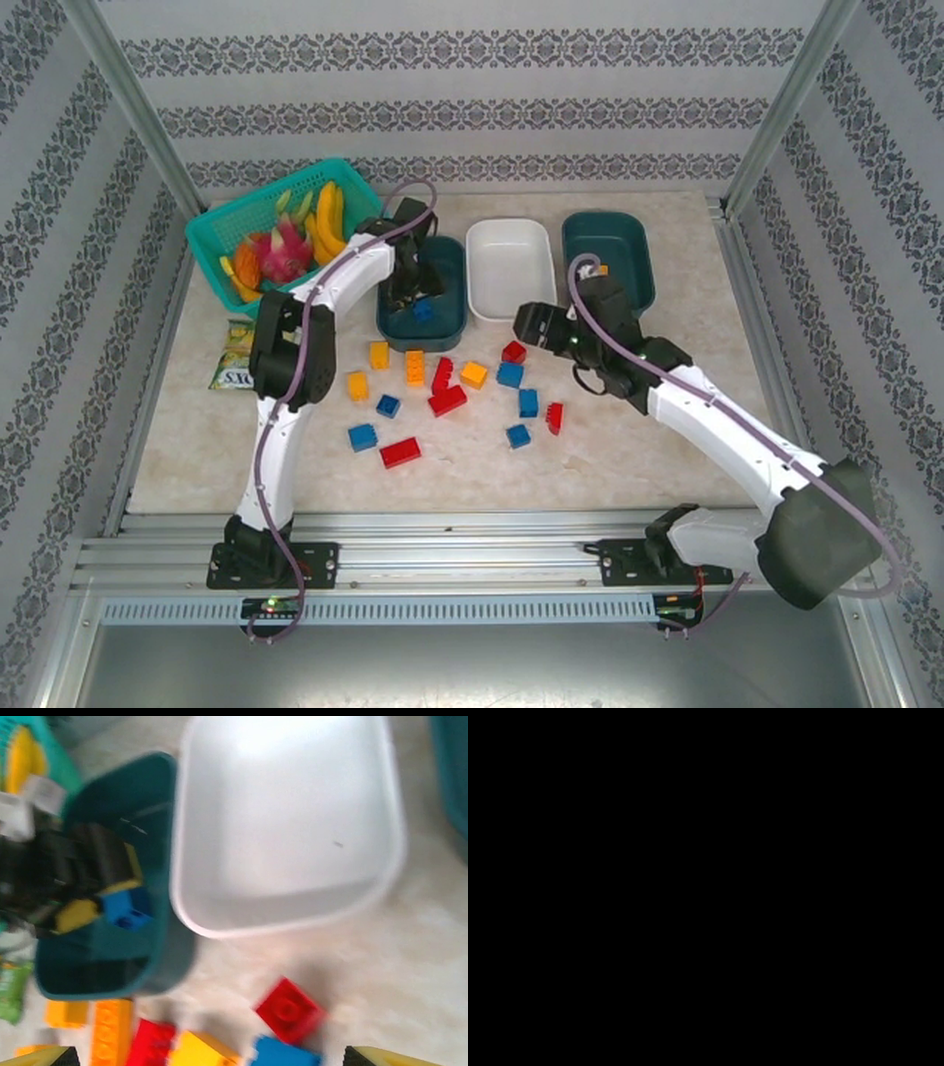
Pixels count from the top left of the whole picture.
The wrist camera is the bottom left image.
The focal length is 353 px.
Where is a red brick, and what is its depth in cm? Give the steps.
Pixel: (289, 1011)
Edge pixels: (273, 1032), (306, 995)
Size in pixels = √((306 - 273)² + (1032 - 995)²) = 50 px
Actual size ≈ 3.3 cm
Distance from the camera = focal length × actual size / size in pixels = 353 × 3.3 / 50 = 23.3 cm
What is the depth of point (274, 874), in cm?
30.9
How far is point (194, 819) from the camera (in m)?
0.311
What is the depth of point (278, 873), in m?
0.307
